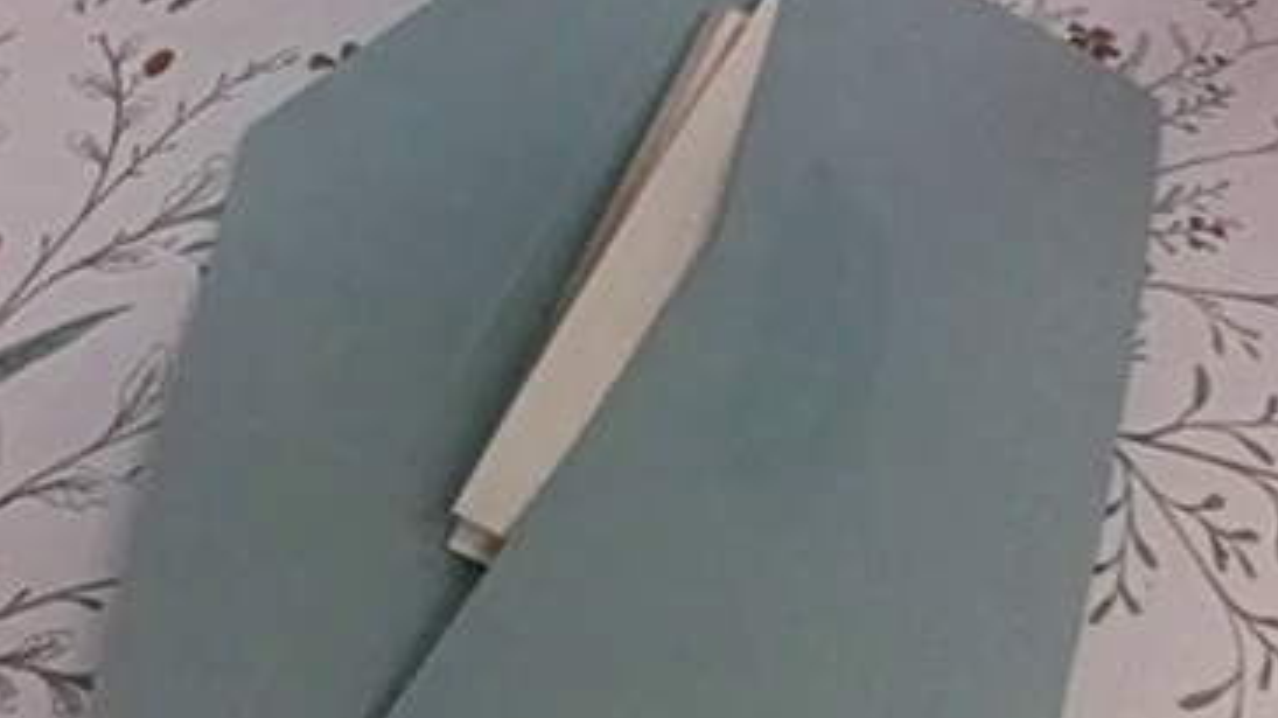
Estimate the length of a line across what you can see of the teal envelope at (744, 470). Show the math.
Real span ≈ 15.5 cm
Endpoints: (199, 298), (1087, 579)
Span in the image = √((1087 − 199)² + (579 − 298)²) = 931 px
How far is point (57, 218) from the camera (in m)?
0.206
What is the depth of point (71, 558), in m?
0.172
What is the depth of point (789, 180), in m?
0.196
